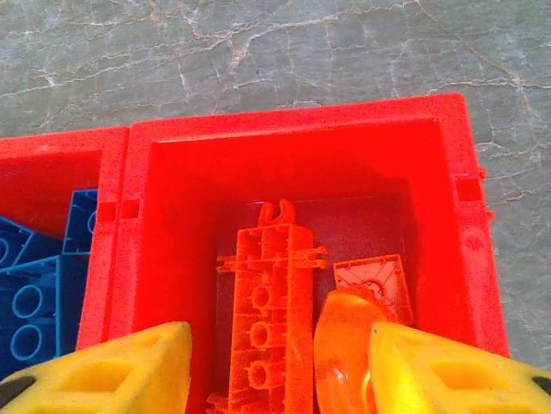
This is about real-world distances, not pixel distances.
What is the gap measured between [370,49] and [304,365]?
0.183 meters

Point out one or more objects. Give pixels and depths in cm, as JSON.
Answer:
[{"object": "small square plate", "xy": [373, 281], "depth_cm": 16.6}]

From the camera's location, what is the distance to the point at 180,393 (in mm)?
84

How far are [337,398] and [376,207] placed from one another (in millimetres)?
94

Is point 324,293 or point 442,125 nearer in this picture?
point 442,125

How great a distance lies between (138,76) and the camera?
243 mm

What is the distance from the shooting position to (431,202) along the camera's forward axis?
0.433 feet

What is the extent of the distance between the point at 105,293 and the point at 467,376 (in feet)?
0.347

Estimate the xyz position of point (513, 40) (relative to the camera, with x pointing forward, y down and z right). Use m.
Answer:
(0.205, -0.097, 0.139)

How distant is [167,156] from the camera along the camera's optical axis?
0.448 ft

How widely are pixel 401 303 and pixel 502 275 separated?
5.6cm

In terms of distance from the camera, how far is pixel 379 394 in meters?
0.086

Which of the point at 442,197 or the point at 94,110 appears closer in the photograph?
the point at 442,197

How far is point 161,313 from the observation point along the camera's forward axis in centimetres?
13.0

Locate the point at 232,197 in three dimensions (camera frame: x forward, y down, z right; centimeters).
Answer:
(18.5, -0.5, -2.2)

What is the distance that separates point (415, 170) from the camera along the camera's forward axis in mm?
146

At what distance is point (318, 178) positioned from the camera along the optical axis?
16.1 cm

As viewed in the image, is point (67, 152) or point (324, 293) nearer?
point (67, 152)
